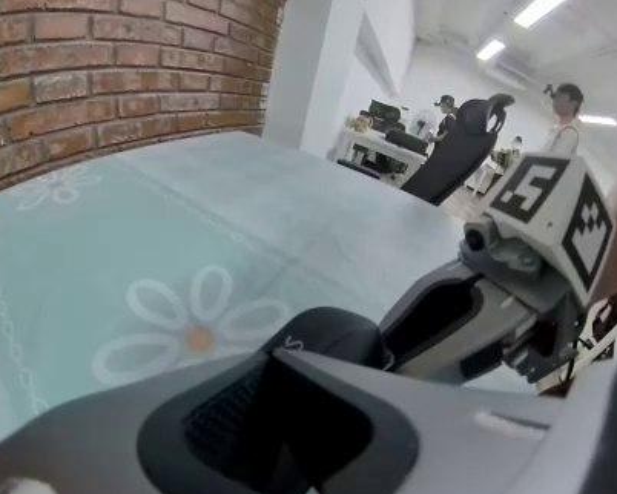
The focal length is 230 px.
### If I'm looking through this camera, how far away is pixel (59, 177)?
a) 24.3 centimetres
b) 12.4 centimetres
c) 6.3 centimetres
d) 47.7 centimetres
a

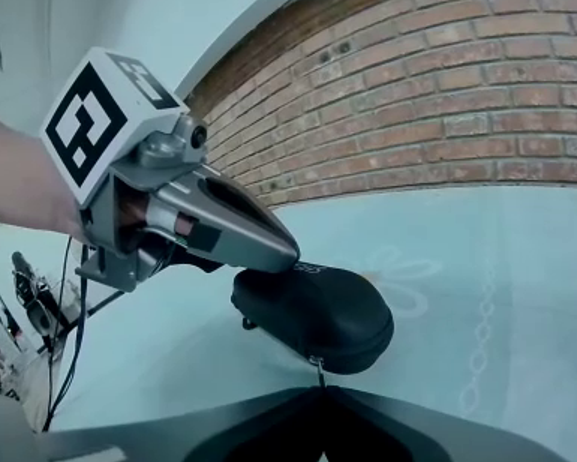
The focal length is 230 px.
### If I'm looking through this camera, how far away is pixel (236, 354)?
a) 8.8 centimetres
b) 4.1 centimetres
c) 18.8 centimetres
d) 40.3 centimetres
c

